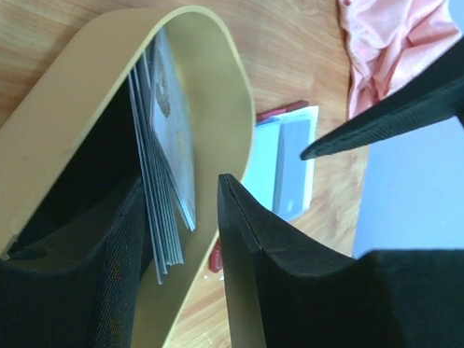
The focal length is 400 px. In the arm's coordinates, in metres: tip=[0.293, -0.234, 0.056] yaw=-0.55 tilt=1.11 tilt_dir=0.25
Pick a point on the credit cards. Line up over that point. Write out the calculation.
Credit cards: pixel (167, 134)
Where the gripper would land: (171, 175)
Gap right in the picture ≈ 0.002 m
Gap up in the picture ≈ 0.015 m
Picture right, in the arm's axes = (cos(yaw), sin(yaw)) = (cos(-0.55), sin(-0.55)) = (0.853, -0.523)
Picture up, in the arm's axes = (-sin(yaw), cos(yaw)) = (0.523, 0.853)
Move = gap right × picture right + gap up × picture up = 0.002 × (0.853, -0.523) + 0.015 × (0.523, 0.853) = (0.010, 0.012) m
Target = tip + move = (0.293, -0.234) + (0.010, 0.012) = (0.303, -0.222) m
Distance to move = √(0.010² + 0.012²) = 0.016 m
Lined up before the move (within 0.02 m)? 0.016 < 0.02, so yes
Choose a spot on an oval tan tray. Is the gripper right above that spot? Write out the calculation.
Oval tan tray: pixel (63, 115)
Where the gripper would land: (171, 175)
Gap right in the picture ≈ -0.043 m
Gap up in the picture ≈ 0.026 m
Picture right, in the arm's axes = (cos(yaw), sin(yaw)) = (cos(-0.55), sin(-0.55)) = (0.853, -0.523)
Picture up, in the arm's axes = (-sin(yaw), cos(yaw)) = (0.523, 0.853)
Move = gap right × picture right + gap up × picture up = -0.043 × (0.853, -0.523) + 0.026 × (0.523, 0.853) = (-0.023, 0.045) m
Target = tip + move = (0.293, -0.234) + (-0.023, 0.045) = (0.270, -0.189) m
Distance to move = √((-0.023)² + 0.045²) = 0.051 m
Lined up (within 0.02 m)? 0.051 ≥ 0.02, so no
